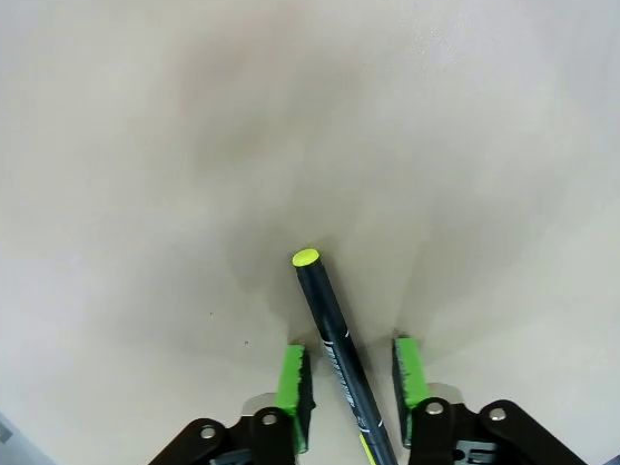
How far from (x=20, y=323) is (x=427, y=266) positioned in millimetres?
195

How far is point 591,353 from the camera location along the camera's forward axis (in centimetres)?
15.3

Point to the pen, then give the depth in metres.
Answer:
[344, 364], 0.147 metres

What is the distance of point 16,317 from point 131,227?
0.097 m

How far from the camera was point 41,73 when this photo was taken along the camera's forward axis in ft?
0.391

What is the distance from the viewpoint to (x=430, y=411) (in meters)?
0.103

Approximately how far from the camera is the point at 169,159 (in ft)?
0.428

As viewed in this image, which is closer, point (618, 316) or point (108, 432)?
point (618, 316)

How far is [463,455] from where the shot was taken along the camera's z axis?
98 mm

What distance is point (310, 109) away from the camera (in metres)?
0.122

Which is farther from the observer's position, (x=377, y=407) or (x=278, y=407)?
(x=377, y=407)

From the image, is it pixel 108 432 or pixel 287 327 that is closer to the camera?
pixel 287 327

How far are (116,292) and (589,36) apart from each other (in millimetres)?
205

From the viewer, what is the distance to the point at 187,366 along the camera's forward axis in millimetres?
165

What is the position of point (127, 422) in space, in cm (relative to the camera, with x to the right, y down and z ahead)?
(-9.9, 10.1, 18.5)

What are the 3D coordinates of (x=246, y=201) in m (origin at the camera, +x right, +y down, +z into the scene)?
(-0.021, -0.010, 0.135)

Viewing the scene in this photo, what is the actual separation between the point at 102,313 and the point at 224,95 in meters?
0.106

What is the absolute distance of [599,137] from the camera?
0.117 meters
